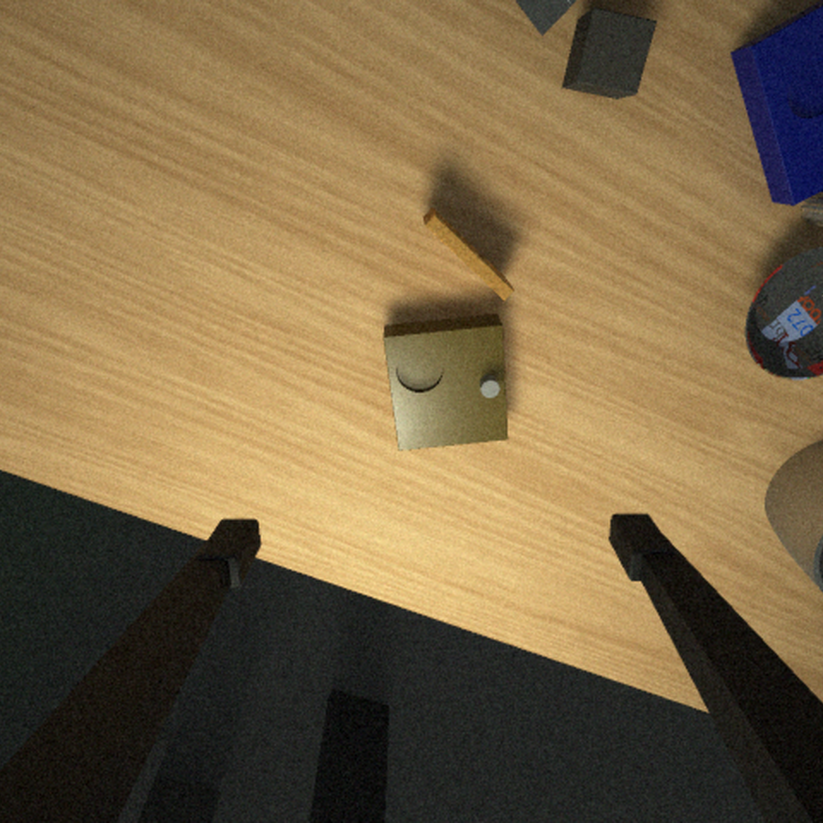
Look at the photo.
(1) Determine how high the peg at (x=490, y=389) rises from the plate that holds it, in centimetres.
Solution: 1.1 cm
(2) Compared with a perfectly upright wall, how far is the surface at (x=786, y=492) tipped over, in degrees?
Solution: 7°
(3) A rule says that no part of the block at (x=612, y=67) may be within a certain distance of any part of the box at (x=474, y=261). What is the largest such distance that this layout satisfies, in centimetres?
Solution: 9.7 cm
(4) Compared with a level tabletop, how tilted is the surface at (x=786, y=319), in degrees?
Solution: 0°
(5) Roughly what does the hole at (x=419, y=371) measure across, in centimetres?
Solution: 3.0 cm
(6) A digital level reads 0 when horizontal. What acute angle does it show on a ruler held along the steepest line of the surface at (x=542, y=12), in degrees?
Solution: 38°
